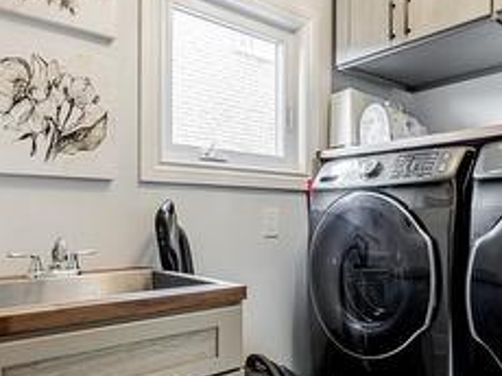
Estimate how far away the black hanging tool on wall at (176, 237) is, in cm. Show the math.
Endpoints: (167, 199), (177, 272)
Physical span ≈ 25.2 cm
Span in the image = √((177 − 167)² + (272 − 199)²) = 74 px
Focal length ≈ 470 px
Depth = focal length × physical span ÷ span in the image = 470 × 25.2 ÷ 74 = 160.1 cm
